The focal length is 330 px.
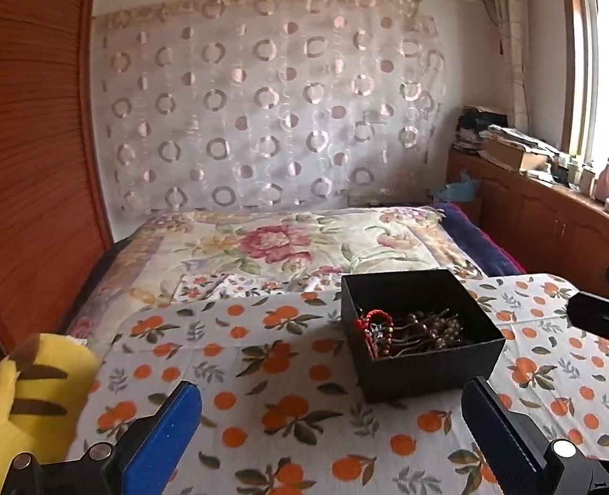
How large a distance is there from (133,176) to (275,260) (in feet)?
4.834

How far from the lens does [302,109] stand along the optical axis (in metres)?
1.951

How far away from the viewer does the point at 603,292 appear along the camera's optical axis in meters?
0.935

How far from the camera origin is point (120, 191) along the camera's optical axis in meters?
1.967

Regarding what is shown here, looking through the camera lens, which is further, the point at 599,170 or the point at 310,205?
the point at 310,205

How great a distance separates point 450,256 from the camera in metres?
1.075

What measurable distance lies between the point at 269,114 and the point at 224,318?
5.984ft

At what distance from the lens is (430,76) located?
189.4 cm

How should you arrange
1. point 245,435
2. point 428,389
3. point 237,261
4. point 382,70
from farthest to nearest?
point 382,70
point 237,261
point 428,389
point 245,435

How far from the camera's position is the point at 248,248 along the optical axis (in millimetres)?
1169

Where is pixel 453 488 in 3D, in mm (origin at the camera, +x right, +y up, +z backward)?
(106, -171, -167)

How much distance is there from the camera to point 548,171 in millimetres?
1440

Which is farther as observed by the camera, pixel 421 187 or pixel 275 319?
pixel 421 187

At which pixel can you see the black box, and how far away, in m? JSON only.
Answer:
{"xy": [416, 332], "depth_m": 0.281}

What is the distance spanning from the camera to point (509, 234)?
5.190 ft

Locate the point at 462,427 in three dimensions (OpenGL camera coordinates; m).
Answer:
(0.131, -0.147, -0.216)

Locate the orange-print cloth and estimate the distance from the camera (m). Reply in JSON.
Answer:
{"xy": [280, 459], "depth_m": 0.206}

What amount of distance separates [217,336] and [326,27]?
2058 millimetres

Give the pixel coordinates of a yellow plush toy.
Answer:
(27,406)

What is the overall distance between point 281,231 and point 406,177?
127.1cm
